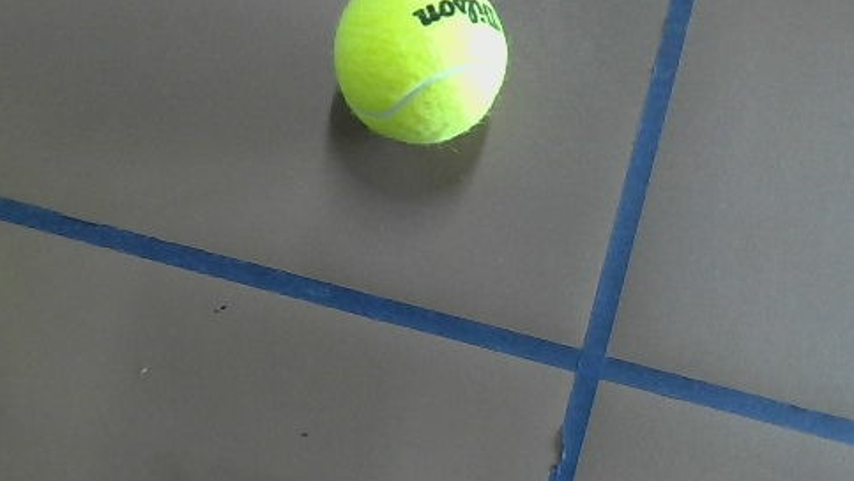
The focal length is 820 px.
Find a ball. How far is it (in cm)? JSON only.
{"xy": [419, 52], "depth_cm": 29.6}
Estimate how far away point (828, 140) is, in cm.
35.3
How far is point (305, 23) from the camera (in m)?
0.363
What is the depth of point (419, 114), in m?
0.307
